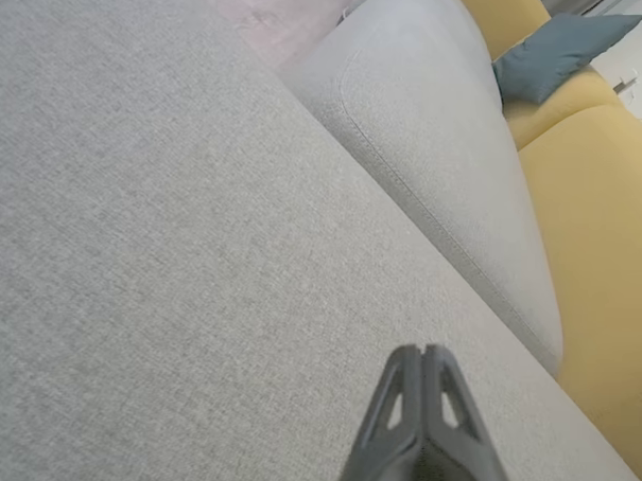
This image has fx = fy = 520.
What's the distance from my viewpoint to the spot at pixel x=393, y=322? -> ~31.6 centimeters
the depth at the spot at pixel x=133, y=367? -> ~18.7 centimeters
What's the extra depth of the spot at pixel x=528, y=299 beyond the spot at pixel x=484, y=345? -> ~31.6 centimeters
